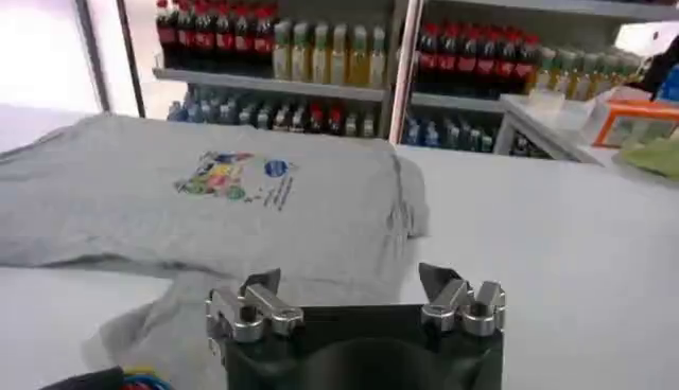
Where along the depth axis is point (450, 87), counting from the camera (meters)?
1.347 meters
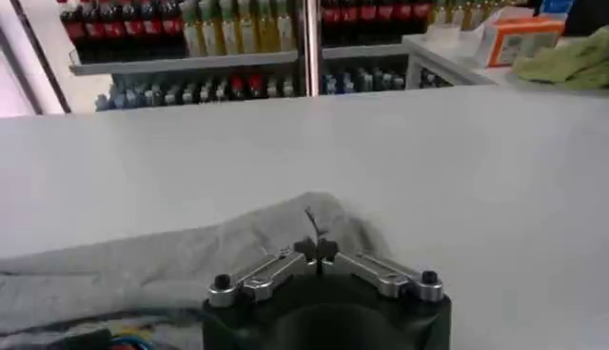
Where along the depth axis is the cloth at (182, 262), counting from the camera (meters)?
0.268 meters
